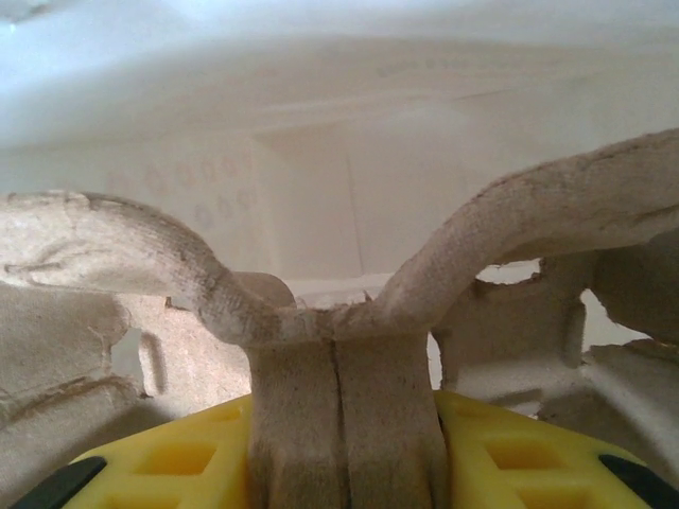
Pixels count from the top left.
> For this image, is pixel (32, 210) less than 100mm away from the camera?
Yes.
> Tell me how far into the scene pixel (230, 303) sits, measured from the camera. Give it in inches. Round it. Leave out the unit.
3
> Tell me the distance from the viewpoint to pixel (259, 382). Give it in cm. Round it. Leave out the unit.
7
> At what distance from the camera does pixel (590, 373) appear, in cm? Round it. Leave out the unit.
11
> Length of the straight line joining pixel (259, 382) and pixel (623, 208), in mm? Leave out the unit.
70
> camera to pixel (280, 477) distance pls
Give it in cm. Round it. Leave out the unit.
6
